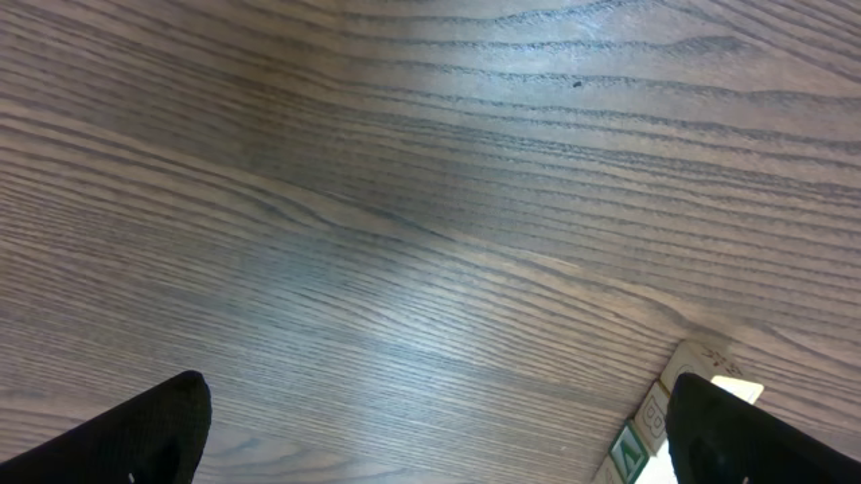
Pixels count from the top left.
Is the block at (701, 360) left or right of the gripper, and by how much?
143 millimeters right
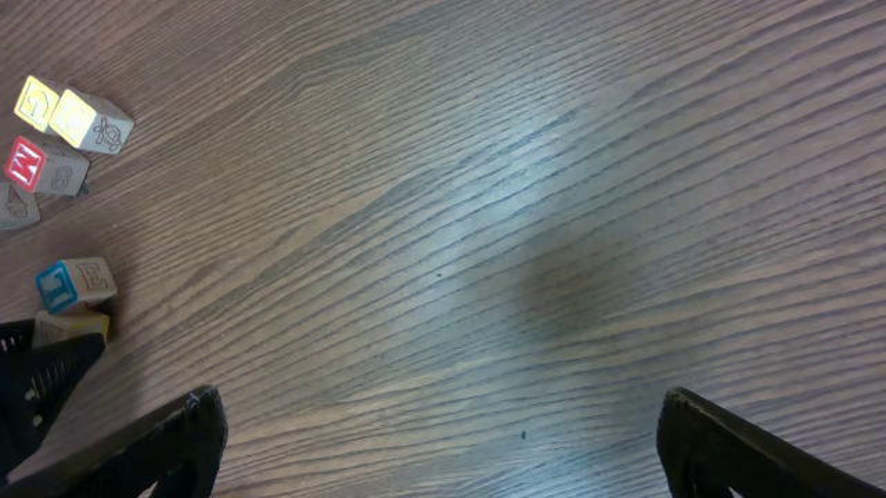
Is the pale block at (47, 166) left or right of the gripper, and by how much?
276 millimeters left
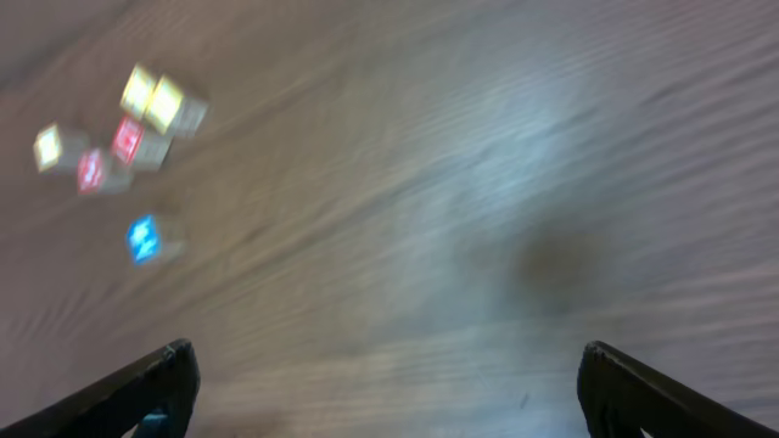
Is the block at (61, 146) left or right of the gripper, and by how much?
312 millimeters left
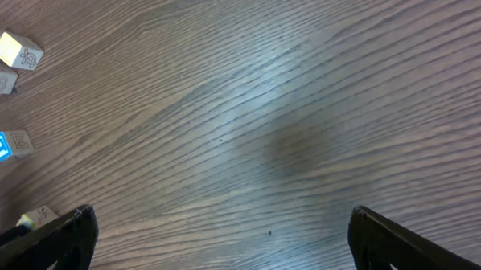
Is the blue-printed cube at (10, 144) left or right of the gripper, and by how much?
254 millimeters left
